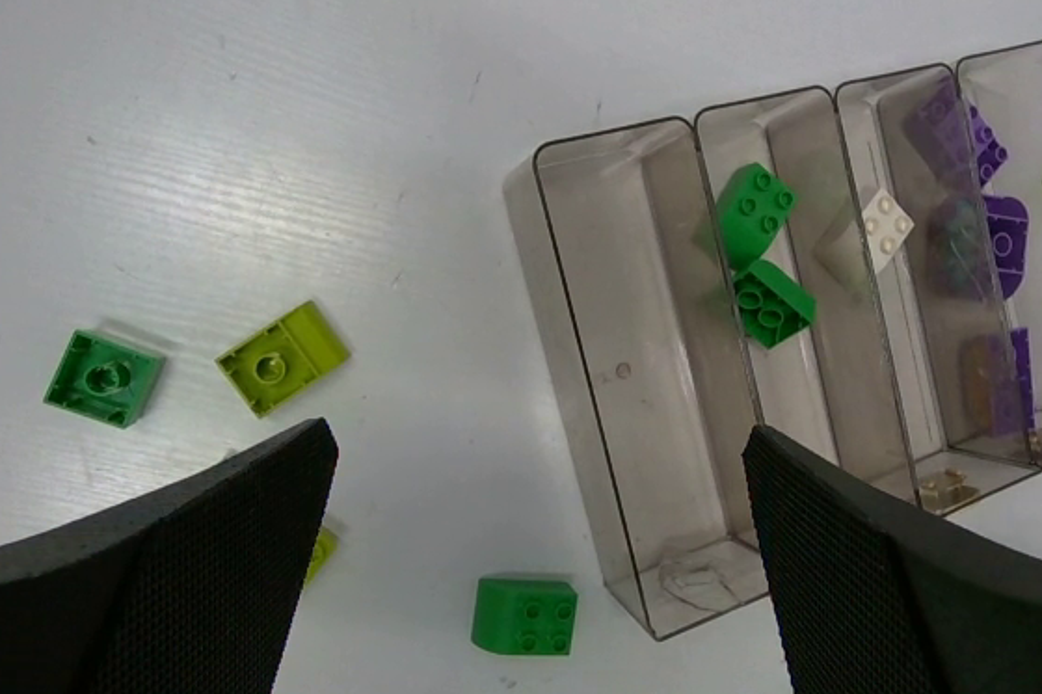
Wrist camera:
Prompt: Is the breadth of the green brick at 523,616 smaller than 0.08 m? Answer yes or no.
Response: yes

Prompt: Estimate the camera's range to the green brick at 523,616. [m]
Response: 0.351 m

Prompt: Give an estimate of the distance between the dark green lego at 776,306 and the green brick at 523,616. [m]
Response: 0.202 m

